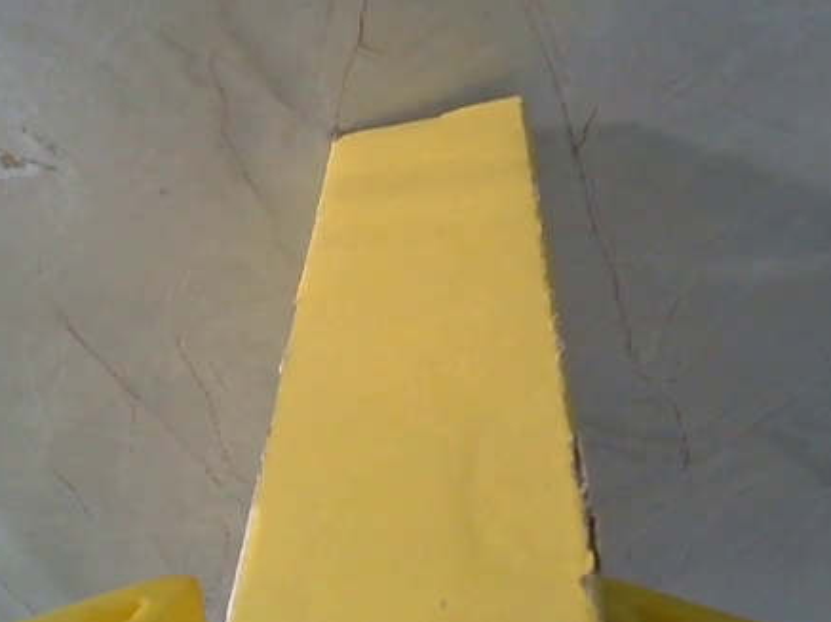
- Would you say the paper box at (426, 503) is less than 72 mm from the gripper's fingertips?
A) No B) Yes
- B)
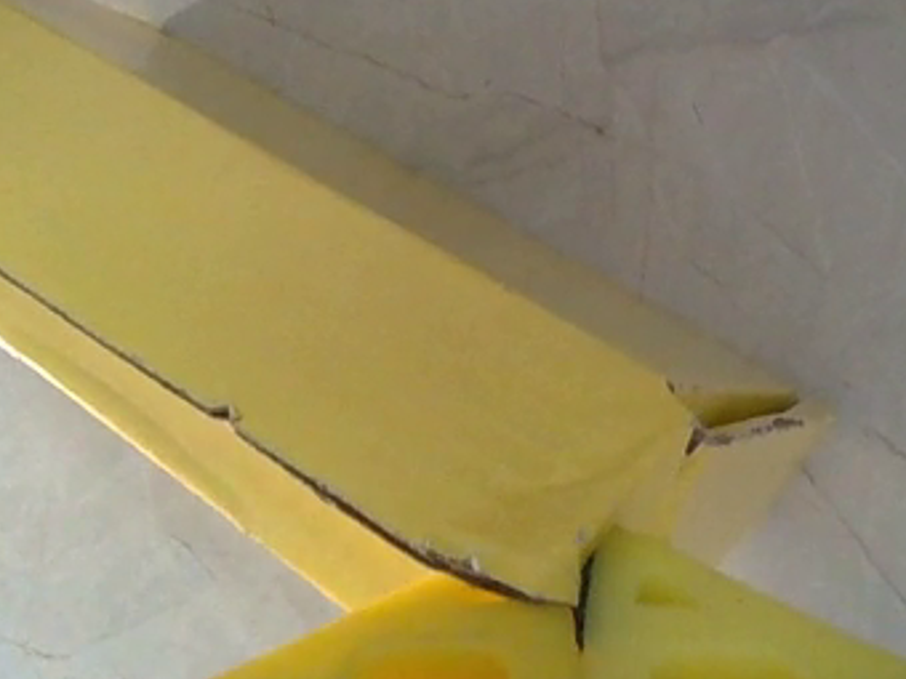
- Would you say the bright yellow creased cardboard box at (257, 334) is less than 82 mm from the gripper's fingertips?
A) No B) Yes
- B)
